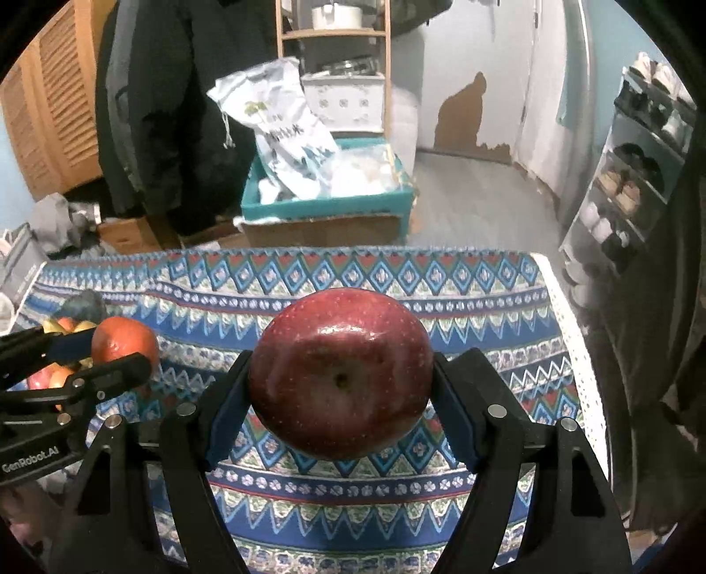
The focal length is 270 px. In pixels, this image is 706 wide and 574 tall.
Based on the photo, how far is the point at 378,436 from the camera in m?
0.082

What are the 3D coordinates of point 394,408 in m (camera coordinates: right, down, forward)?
(0.018, 0.041, 0.083)

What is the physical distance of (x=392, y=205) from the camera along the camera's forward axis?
0.526m

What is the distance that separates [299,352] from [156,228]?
0.988 m

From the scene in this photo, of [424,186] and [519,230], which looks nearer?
[519,230]

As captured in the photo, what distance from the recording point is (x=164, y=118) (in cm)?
42.3

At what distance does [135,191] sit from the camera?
56.8 centimetres

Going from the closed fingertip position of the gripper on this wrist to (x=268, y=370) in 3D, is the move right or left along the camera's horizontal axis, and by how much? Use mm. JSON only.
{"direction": "left", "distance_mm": 27}

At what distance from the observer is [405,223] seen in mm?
574

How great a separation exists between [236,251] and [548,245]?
4.024 ft

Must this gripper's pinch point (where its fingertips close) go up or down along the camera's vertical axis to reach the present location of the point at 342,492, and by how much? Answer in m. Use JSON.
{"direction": "down", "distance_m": 0.152}

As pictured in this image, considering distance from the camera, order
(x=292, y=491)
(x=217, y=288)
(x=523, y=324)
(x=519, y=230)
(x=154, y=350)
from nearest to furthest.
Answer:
(x=154, y=350)
(x=292, y=491)
(x=523, y=324)
(x=217, y=288)
(x=519, y=230)

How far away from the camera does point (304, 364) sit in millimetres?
86

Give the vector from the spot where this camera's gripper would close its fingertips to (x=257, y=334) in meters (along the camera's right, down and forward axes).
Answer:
(-0.100, 0.022, 0.182)

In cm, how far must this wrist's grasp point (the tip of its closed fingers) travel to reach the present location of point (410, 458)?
17.0

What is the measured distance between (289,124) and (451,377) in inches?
24.87

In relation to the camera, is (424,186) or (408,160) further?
(424,186)

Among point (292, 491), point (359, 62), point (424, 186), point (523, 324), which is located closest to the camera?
point (292, 491)

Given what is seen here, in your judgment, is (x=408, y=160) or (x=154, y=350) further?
(x=408, y=160)

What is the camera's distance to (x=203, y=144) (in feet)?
1.842

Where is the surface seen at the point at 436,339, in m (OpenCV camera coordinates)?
(0.111, 0.063, 0.302)

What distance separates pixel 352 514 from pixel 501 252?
0.374 m

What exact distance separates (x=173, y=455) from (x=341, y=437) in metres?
0.053

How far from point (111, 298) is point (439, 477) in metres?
0.538

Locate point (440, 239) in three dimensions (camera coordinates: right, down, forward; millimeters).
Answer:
(377, -177, 984)

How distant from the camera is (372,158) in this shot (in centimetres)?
50.1

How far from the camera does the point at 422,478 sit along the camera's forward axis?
20.2cm
